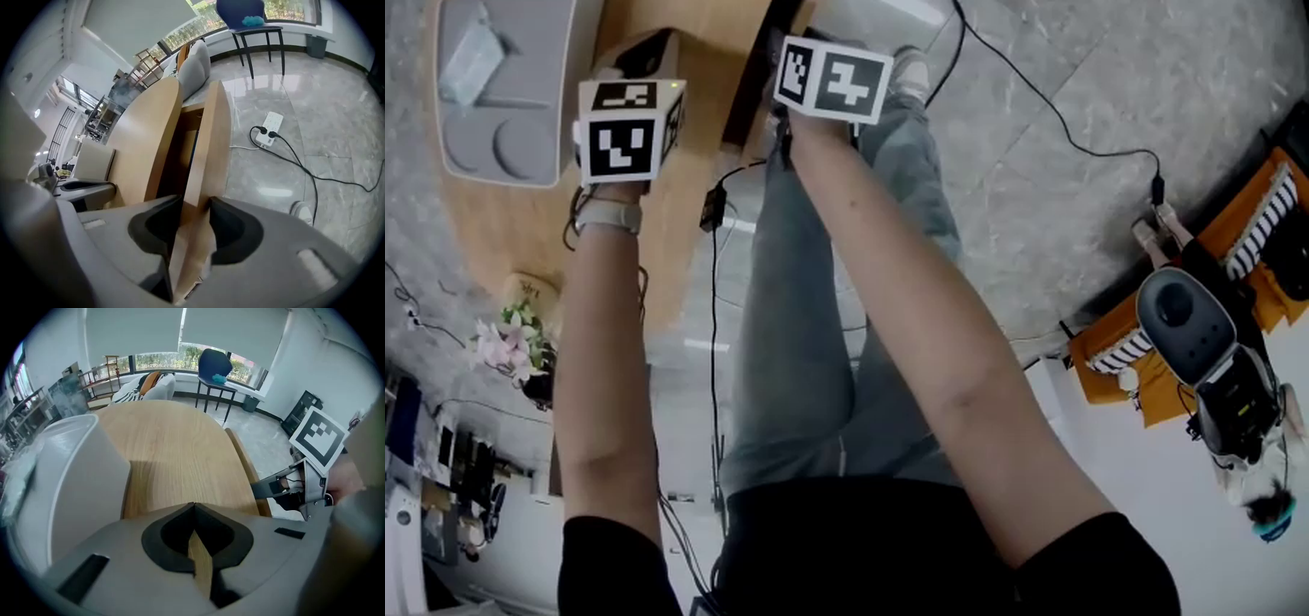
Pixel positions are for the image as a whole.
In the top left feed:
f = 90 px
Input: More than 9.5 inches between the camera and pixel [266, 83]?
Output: yes
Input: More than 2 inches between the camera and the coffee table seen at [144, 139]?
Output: yes
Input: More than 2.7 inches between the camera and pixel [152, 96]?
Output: yes
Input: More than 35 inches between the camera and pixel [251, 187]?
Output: no
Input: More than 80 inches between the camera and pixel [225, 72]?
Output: no
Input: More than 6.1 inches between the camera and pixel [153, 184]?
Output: no
